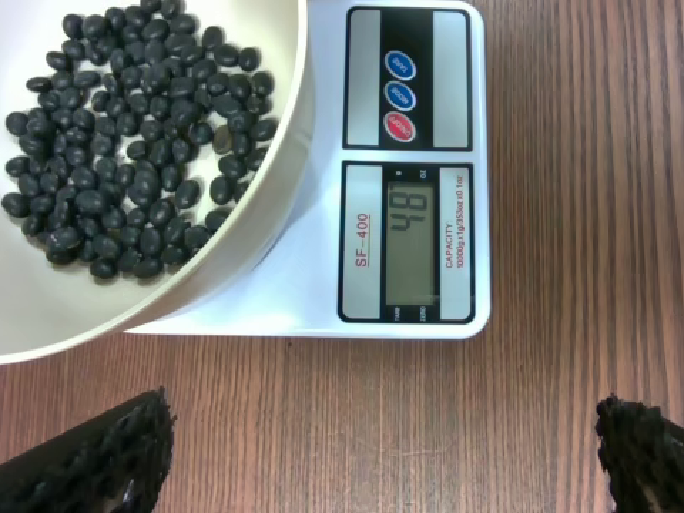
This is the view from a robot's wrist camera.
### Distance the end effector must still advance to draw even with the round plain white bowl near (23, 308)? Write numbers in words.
Six centimetres

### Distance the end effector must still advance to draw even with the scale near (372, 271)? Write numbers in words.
Ten centimetres

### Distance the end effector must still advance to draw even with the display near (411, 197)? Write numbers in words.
Twelve centimetres

